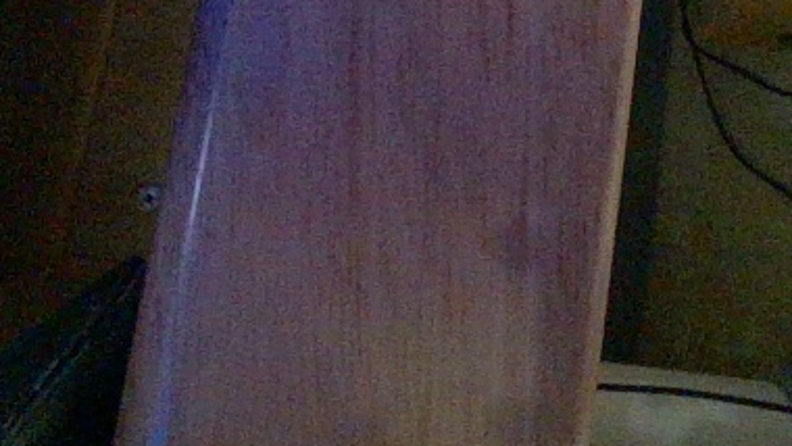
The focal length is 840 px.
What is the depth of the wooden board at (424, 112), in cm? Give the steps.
Actual size ≈ 4.3 cm
Endpoints: (188, 82), (624, 138)
Size in pixels = √((624 − 188)² + (138 − 82)²) = 440 px
Distance from the camera = focal length × actual size / size in pixels = 840 × 4.3 / 440 = 8.2 cm
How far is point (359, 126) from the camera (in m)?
0.079
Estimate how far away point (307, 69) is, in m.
0.079
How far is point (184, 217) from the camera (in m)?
0.076
